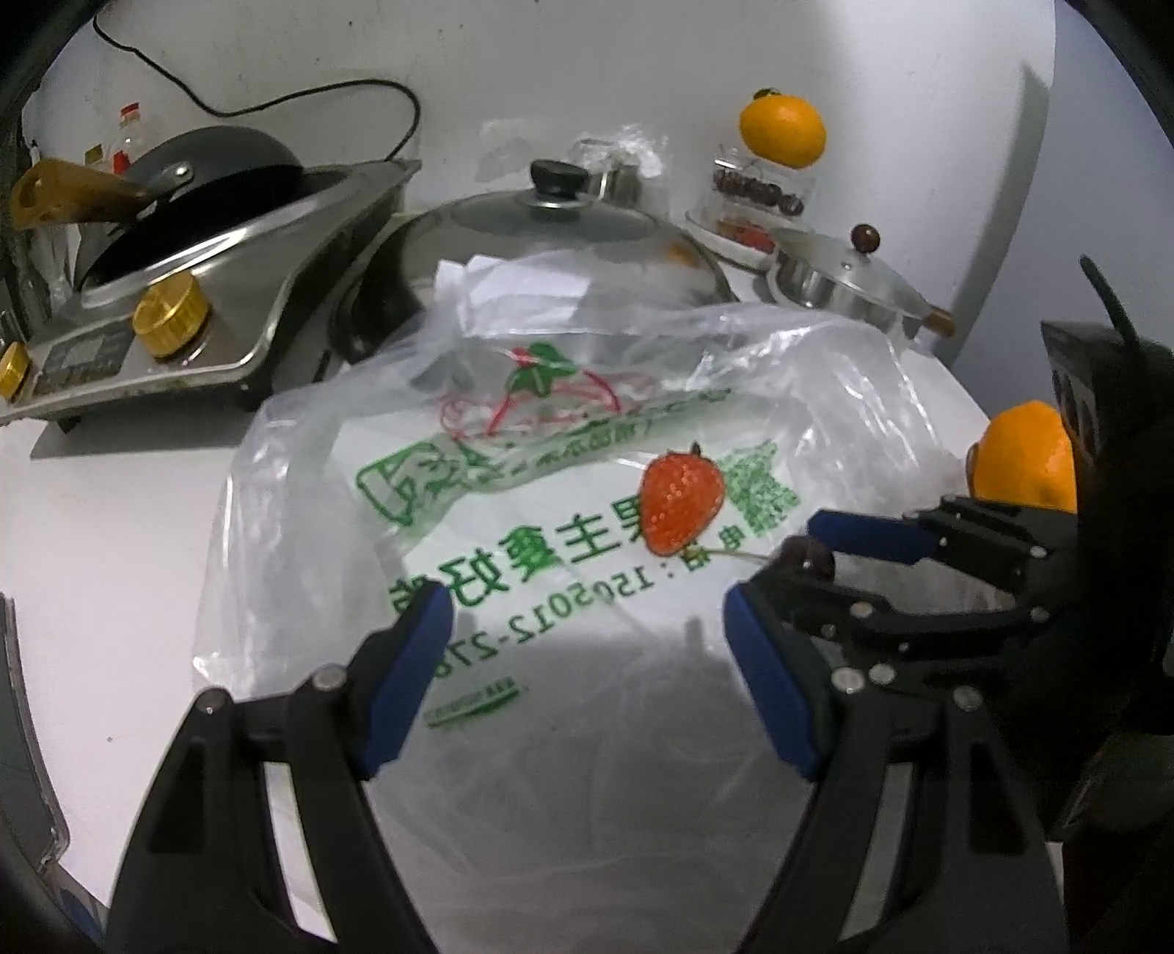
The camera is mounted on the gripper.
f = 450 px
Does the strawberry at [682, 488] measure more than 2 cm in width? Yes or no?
yes
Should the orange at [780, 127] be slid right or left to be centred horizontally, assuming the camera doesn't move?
left
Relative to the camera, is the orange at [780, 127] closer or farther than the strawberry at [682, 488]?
farther
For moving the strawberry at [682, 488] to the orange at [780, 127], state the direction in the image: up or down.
up
